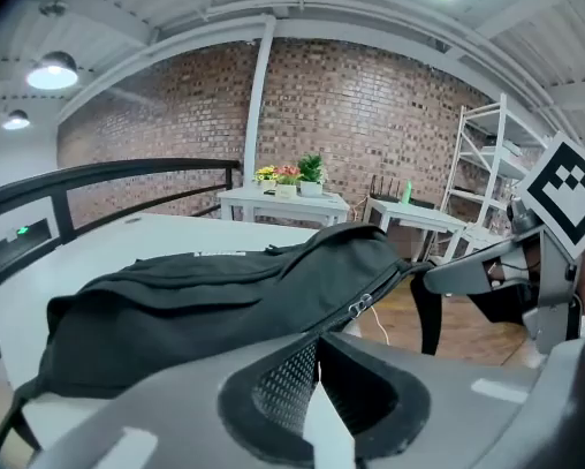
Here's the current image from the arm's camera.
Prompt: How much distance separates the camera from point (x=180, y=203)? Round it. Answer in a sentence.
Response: From the viewpoint of this photo, point (x=180, y=203) is 2.1 m away.

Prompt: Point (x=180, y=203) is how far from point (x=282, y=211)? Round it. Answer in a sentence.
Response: Between point (x=282, y=211) and point (x=180, y=203), the distance is 1.7 m.

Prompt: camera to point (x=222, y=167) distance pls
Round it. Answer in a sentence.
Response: Seen from the camera, point (x=222, y=167) lies at a depth of 1.5 m.

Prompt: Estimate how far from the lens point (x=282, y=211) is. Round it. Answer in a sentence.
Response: In this image, the depth of point (x=282, y=211) is roughly 1.1 m.

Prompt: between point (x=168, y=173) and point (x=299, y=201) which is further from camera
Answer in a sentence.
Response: Between point (x=168, y=173) and point (x=299, y=201), the greater distance from the camera belongs to point (x=168, y=173).

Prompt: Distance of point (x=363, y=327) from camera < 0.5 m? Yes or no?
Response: No

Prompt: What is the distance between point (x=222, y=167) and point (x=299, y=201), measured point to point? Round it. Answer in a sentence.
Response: The actual distance between point (x=222, y=167) and point (x=299, y=201) is close to 0.9 m.

